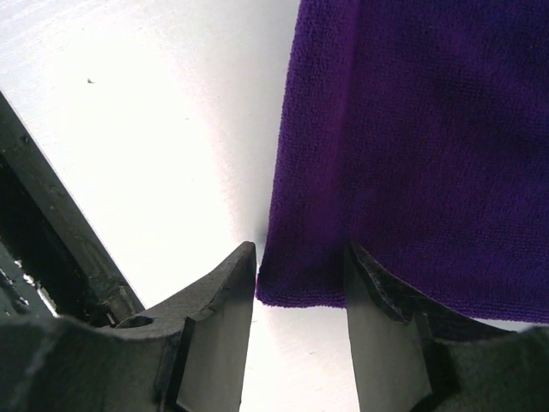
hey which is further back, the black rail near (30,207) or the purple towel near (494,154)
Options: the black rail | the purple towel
the black rail
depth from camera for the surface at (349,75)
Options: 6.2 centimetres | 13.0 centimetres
13.0 centimetres
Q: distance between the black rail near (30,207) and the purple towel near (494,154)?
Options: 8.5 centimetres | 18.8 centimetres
18.8 centimetres
